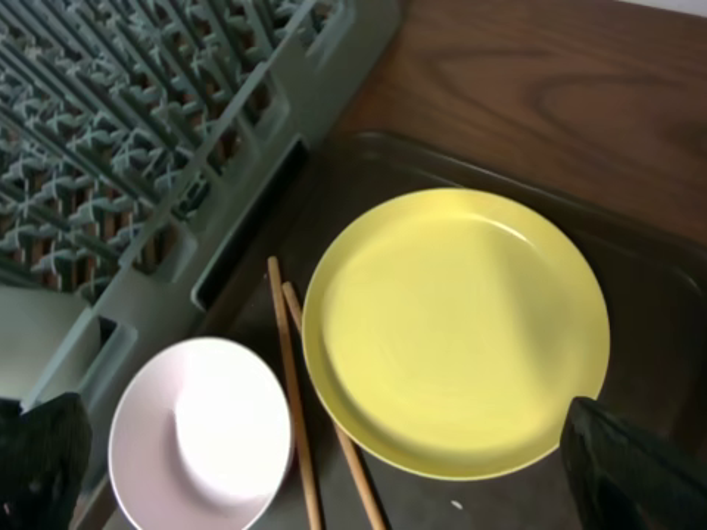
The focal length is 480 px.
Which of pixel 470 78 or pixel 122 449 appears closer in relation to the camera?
pixel 122 449

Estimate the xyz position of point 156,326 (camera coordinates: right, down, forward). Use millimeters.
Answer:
(-133, 41, 314)

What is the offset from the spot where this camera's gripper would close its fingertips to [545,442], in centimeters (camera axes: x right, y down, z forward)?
(11.5, 6.6, 18.4)

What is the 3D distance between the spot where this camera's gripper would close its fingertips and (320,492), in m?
0.23

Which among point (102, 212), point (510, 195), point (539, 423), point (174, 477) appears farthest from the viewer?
point (102, 212)

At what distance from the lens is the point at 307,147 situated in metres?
0.38

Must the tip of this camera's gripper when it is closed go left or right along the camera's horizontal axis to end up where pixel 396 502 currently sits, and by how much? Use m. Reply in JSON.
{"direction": "right", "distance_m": 0.033}

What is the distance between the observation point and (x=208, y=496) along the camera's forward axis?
1.010 ft

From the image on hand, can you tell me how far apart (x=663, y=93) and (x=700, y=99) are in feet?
0.07

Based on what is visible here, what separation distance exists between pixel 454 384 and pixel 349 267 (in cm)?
10.6

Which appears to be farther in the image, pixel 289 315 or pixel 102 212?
pixel 102 212

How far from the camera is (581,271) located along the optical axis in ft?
1.00

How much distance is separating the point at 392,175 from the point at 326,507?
23.7cm

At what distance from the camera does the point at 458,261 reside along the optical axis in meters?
0.34

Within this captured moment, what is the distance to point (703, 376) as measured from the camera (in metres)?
0.29

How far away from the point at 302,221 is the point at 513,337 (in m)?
0.17

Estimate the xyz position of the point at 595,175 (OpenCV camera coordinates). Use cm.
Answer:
(16.9, -6.3, 34.6)

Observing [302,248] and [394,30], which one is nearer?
[302,248]

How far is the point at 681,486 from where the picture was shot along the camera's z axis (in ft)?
0.22

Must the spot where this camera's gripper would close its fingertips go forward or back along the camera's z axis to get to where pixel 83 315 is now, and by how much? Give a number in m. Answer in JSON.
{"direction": "forward", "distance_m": 0.169}

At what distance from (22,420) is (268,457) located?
0.26 meters

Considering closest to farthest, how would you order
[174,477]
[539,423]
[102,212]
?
1. [539,423]
2. [174,477]
3. [102,212]

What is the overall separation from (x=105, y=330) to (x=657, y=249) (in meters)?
0.36

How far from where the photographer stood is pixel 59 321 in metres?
0.29

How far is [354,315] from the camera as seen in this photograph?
1.098 ft

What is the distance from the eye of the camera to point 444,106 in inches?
15.39

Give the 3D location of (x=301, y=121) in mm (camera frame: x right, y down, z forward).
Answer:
(-40, -109, 362)
